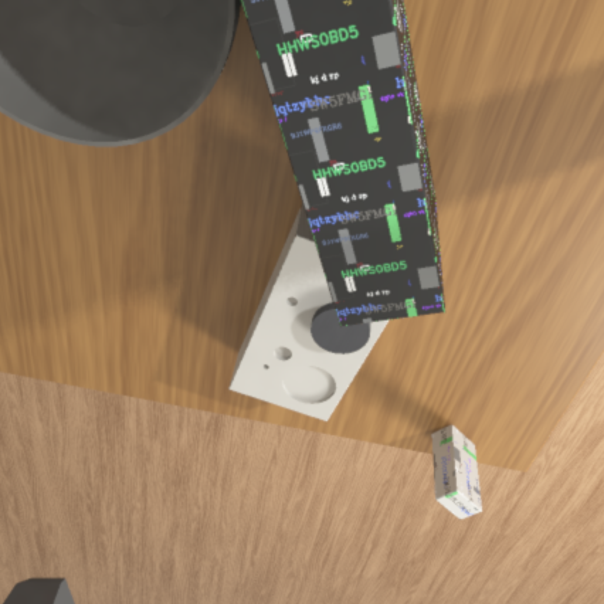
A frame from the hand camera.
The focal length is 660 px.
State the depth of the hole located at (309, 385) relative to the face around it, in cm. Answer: 0.3cm
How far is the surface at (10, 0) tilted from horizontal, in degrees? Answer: 54 deg
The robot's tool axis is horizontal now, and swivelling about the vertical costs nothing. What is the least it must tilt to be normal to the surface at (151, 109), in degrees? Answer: 13 deg
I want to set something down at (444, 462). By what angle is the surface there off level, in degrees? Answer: 90 deg
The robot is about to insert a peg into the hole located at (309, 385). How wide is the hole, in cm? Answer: 4.0cm
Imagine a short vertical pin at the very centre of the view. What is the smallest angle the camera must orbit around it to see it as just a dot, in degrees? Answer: 39 deg
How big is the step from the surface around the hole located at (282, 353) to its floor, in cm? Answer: 0.4cm
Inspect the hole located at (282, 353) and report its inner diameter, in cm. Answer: 1.3cm
